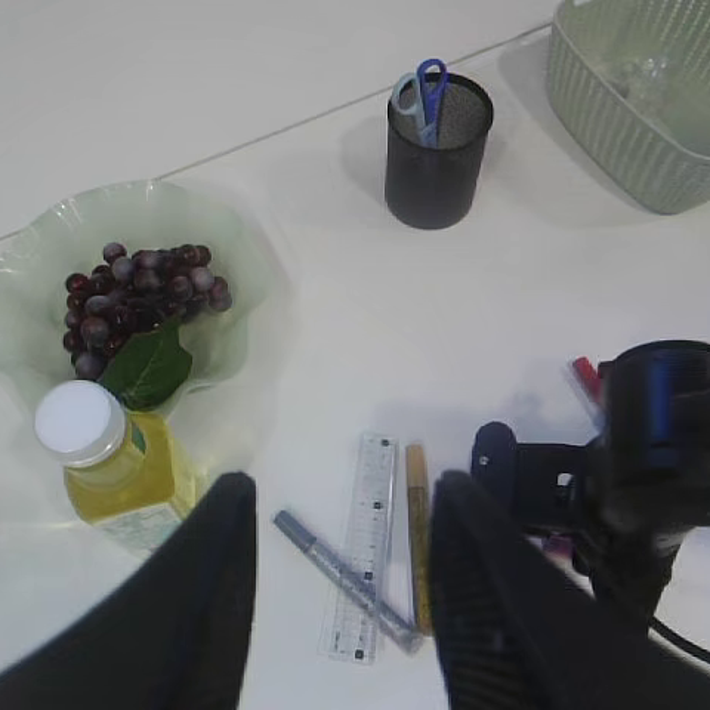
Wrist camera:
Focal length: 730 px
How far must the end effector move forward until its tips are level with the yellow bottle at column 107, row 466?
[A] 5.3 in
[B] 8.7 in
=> B
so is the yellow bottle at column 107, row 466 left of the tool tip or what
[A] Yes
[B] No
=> A
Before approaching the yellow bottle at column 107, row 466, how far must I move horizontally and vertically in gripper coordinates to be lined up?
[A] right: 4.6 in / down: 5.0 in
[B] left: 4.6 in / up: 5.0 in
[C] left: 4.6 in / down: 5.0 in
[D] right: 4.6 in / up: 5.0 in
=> C
